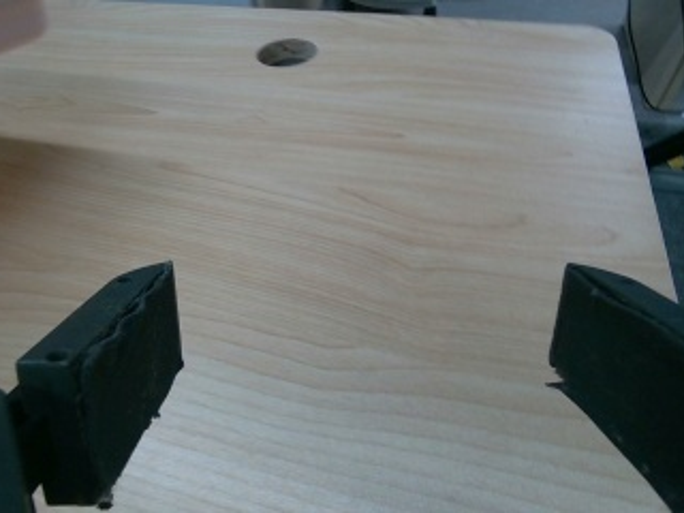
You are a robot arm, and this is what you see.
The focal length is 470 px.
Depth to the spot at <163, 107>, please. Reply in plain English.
Close to 0.333 m.
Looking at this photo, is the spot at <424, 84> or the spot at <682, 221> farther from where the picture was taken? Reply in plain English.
I think the spot at <682, 221>.
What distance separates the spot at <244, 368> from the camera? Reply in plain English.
I'd estimate 0.191 m.
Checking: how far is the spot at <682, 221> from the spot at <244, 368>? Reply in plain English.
I'd say 1.164 m.
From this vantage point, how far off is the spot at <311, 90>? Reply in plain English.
Looks like 0.339 m.
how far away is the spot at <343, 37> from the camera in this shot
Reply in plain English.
0.396 m, roughly.
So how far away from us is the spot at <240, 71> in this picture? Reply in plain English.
Roughly 0.364 m.
